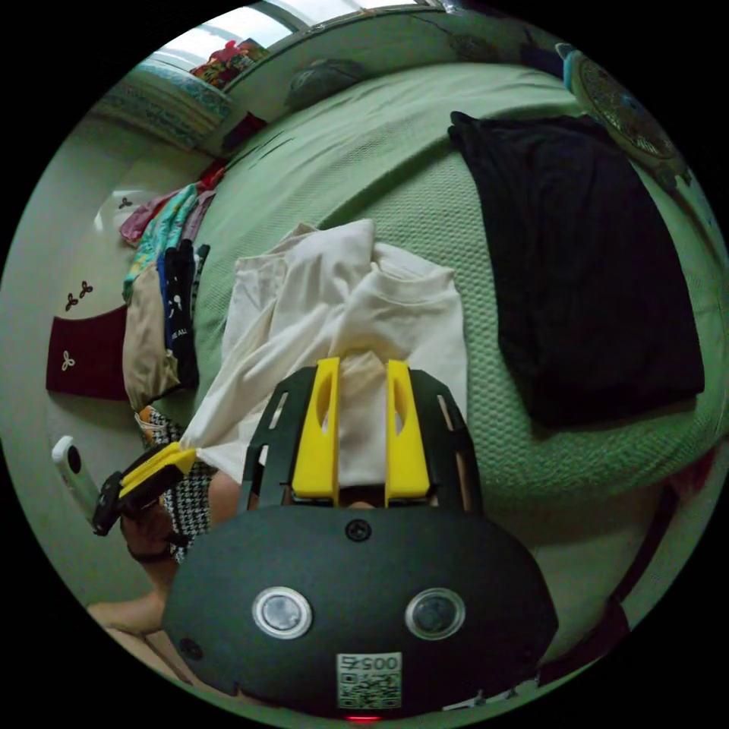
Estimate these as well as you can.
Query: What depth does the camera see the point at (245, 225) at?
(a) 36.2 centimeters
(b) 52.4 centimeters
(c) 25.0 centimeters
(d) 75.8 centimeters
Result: a
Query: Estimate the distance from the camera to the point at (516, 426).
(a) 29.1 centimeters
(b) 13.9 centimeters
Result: b
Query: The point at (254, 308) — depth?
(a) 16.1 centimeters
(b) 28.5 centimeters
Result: b
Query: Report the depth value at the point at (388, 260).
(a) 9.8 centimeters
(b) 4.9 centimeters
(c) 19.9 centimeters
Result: c
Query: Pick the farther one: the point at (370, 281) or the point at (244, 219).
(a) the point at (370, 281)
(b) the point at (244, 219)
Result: b
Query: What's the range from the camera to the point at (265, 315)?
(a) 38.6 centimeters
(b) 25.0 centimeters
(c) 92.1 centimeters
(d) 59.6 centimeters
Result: b
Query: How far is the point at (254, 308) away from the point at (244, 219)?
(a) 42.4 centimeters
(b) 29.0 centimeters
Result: b
